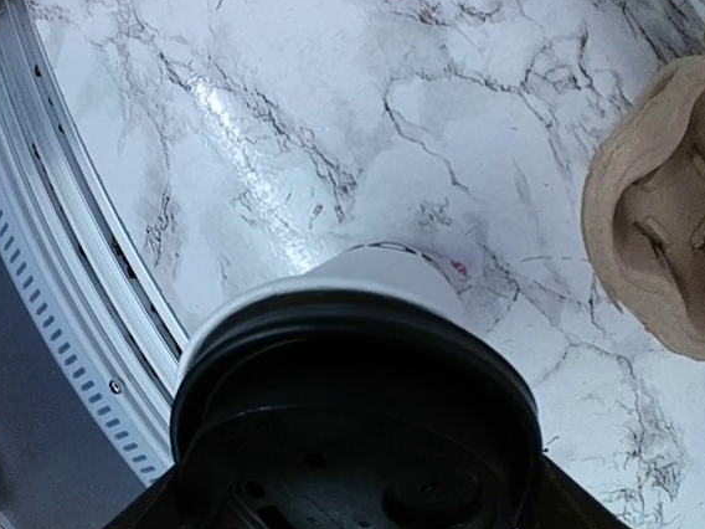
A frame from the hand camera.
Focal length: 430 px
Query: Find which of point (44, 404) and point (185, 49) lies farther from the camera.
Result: point (44, 404)
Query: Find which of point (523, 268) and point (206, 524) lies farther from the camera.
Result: point (523, 268)
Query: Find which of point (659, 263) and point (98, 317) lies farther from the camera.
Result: point (98, 317)
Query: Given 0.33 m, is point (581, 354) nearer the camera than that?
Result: yes
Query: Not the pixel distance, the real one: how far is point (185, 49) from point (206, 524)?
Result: 0.204 m
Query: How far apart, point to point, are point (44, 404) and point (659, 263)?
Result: 0.412 m
